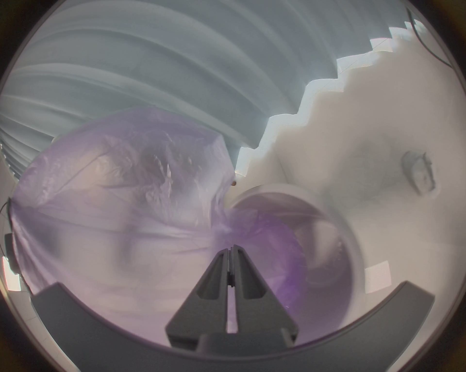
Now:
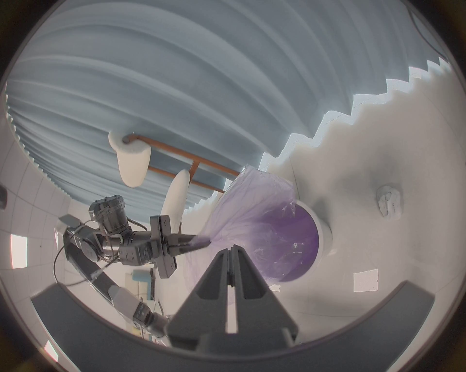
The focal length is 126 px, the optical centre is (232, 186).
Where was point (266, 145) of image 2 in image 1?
[239, 132]
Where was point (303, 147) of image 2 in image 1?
[288, 129]
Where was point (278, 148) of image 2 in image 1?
[256, 135]
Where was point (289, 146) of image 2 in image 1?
[270, 134]
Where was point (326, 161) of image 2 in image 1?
[321, 139]
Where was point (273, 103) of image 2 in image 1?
[236, 72]
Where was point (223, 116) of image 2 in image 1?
[173, 96]
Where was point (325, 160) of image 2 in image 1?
[319, 137]
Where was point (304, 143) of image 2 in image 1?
[289, 124]
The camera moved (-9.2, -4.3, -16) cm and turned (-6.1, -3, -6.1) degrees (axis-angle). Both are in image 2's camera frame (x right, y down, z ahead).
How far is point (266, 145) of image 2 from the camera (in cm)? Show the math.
In image 1: (239, 132)
Lens distortion: small
Corrected for the turn = (239, 132) rotated by (6.1, 3, 6.1) degrees = (253, 116)
Disparity in y = 116 - 145 = -29 px
Pixels from centre = 116 - 186 = -70 px
Depth = (focal length * move down - pixels from centre * move ahead) / disparity = (126 * (-4.3) - (-70) * (-16)) / (-29) = (-541.8 - 1120) / (-29) = -1661.8 / (-29) = 57.3 cm
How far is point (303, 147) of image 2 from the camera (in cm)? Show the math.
In image 1: (288, 129)
Lens distortion: too large to triangulate
Depth by eye ≈ 56.3 cm
